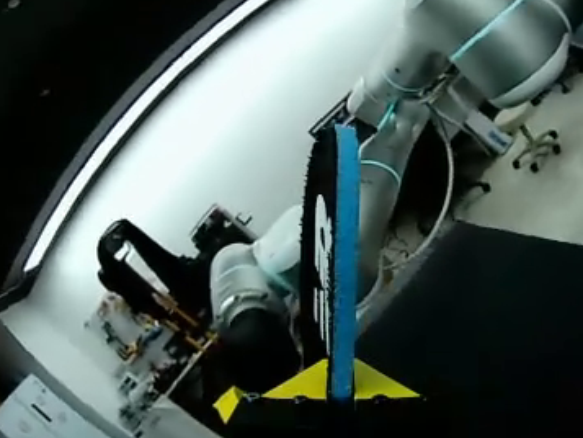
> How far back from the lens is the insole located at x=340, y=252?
Around 0.09m.
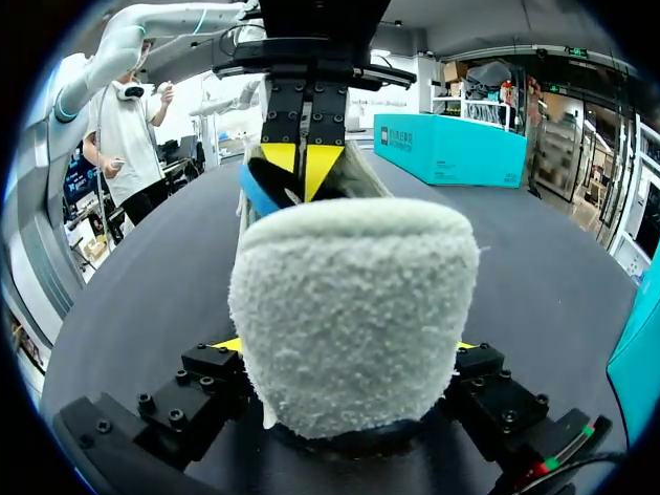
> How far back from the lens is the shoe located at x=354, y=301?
Around 0.05m.
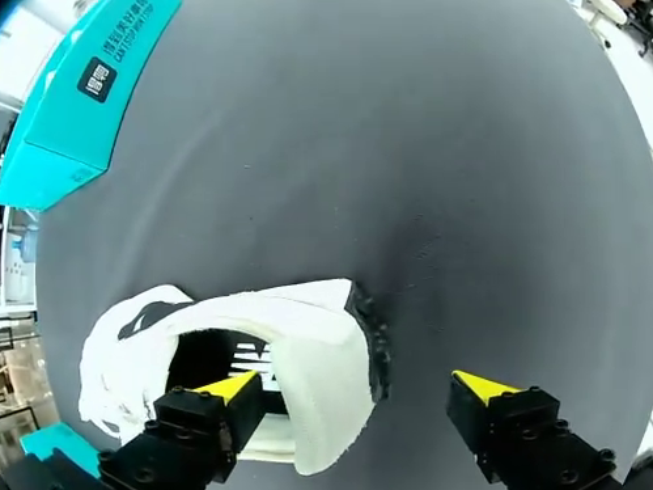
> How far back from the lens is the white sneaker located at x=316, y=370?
Around 0.09m.
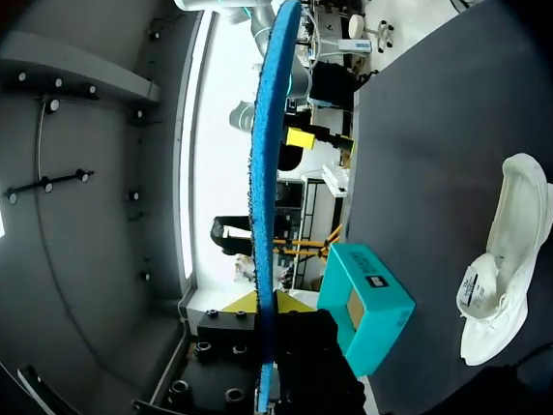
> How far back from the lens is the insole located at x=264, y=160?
Around 0.06m.
